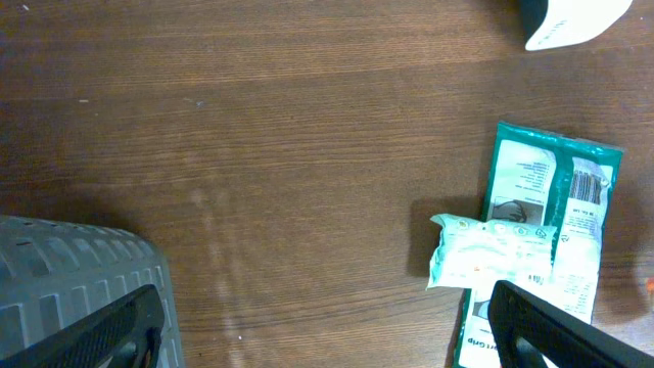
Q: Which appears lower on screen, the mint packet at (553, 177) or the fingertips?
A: The fingertips.
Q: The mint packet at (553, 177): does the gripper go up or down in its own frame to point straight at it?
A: Down.
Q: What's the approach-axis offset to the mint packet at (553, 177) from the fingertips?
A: 25 centimeters.
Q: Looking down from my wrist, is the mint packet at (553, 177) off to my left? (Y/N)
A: N.
